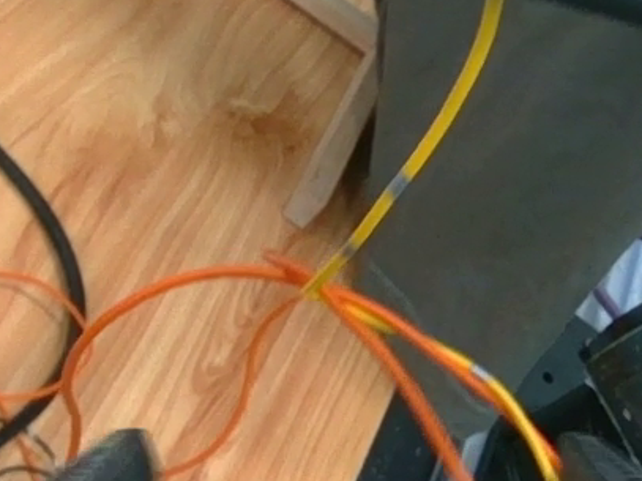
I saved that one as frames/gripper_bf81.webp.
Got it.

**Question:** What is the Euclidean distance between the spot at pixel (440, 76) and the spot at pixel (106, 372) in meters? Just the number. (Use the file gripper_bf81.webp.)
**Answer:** 0.18

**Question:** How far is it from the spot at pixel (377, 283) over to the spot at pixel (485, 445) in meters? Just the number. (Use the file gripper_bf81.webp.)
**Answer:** 0.09

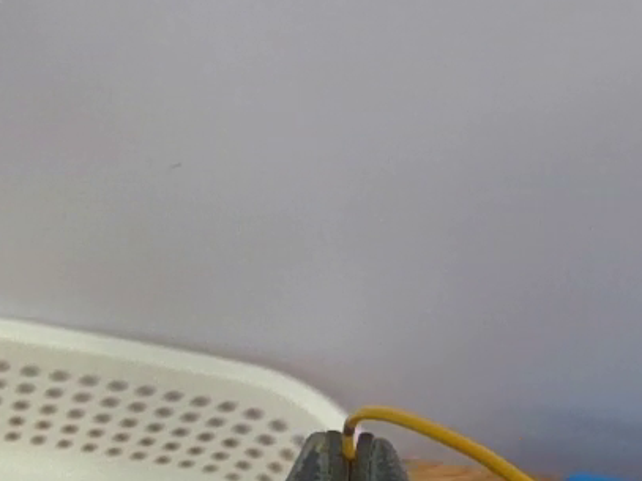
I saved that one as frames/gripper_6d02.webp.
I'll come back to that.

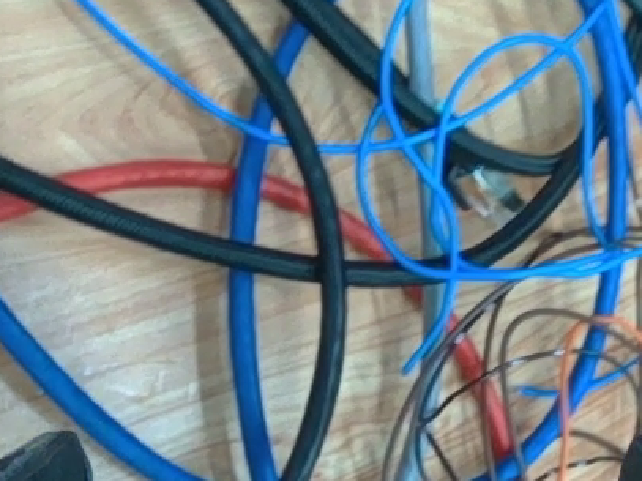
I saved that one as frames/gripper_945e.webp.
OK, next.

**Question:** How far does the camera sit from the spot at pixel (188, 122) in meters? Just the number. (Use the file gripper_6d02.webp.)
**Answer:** 0.31

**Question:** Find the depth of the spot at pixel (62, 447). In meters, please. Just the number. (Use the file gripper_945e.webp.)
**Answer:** 0.14

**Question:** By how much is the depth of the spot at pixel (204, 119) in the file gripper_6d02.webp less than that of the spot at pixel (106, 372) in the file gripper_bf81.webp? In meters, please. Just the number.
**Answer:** 0.08

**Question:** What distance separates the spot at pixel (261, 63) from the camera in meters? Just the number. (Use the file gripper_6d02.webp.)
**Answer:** 0.29

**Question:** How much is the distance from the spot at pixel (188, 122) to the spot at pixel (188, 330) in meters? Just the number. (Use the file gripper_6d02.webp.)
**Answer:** 0.12

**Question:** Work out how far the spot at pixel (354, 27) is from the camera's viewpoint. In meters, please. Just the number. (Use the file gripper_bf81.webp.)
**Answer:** 0.56

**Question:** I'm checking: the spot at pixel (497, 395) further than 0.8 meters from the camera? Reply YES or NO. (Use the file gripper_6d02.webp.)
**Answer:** NO

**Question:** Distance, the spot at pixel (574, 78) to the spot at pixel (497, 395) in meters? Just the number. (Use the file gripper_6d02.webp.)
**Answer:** 0.20

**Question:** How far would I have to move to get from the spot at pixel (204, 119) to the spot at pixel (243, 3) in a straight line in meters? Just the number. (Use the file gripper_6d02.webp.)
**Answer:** 0.05

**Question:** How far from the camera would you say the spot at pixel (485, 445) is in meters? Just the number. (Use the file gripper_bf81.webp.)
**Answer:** 0.45

